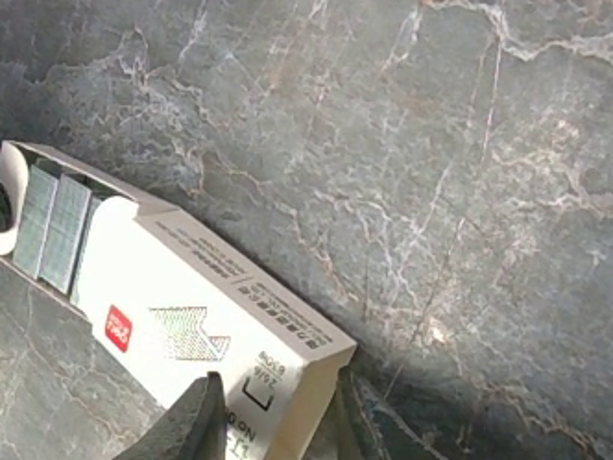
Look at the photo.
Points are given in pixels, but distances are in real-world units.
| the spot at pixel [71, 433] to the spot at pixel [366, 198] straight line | 11.0 centimeters |
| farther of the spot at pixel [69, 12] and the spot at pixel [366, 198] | The spot at pixel [69, 12] |
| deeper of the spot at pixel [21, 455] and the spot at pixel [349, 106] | The spot at pixel [21, 455] |
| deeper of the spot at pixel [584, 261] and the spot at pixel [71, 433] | The spot at pixel [71, 433] |
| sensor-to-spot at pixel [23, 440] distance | 22.1 centimeters |
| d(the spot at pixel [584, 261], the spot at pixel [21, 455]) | 16.9 centimeters |
